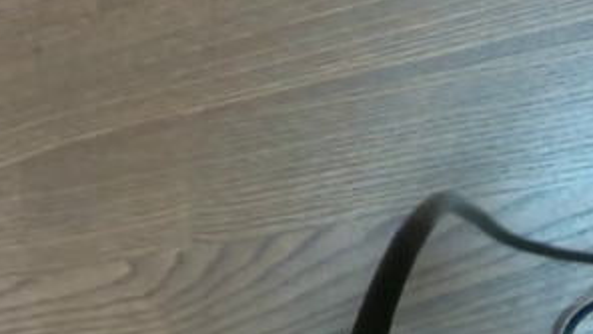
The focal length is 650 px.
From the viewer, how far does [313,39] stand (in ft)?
1.398

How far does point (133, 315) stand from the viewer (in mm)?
437

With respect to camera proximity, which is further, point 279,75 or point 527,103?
point 279,75

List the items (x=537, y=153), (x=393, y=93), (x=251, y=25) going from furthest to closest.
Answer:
(x=251, y=25) > (x=393, y=93) > (x=537, y=153)

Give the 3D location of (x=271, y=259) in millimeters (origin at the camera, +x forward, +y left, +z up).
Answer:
(414, 15, -59)

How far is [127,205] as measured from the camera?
0.450 metres

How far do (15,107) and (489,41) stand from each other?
0.334 meters

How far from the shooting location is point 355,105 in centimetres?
41.1

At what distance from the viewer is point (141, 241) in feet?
1.454

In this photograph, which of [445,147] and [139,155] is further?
[139,155]

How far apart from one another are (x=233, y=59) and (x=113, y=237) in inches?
5.69

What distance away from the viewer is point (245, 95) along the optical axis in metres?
0.435

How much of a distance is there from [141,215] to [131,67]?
103 millimetres

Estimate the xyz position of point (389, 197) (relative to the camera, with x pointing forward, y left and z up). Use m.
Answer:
(0.397, -0.058, -0.019)

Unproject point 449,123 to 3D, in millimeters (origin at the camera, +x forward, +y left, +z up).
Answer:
(392, -93, 27)

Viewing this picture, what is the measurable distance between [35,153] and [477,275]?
0.317 meters

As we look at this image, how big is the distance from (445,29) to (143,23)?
20.7 cm

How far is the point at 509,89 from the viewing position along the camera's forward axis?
38.3 centimetres

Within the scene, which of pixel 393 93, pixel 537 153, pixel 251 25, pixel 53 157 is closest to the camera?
pixel 537 153

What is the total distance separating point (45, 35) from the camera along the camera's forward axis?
48.9 cm

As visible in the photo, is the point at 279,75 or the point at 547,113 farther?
the point at 279,75

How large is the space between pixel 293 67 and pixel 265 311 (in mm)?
157

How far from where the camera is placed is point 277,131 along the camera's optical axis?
0.425 m
